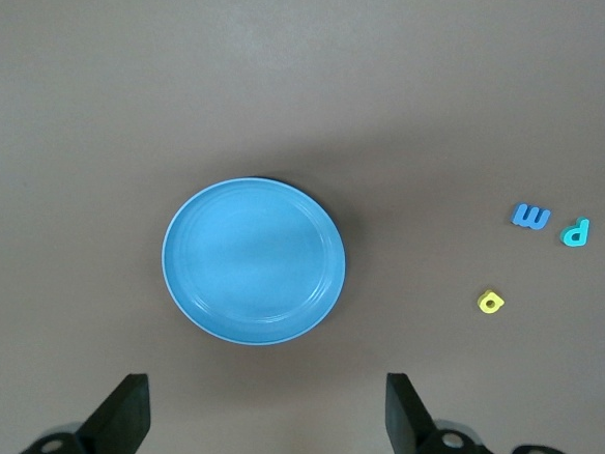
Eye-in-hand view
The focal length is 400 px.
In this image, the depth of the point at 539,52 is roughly 15.2 inches.
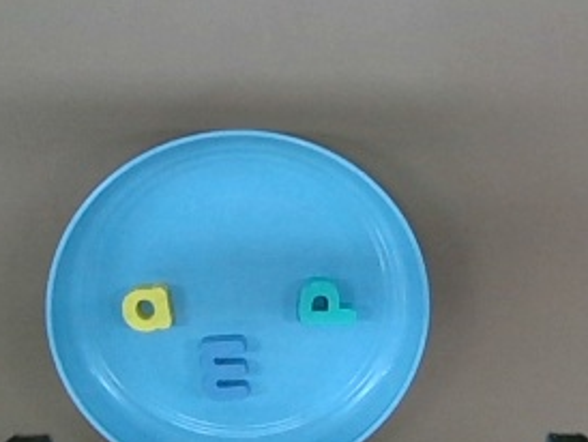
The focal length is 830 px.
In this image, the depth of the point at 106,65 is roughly 16.7 inches.
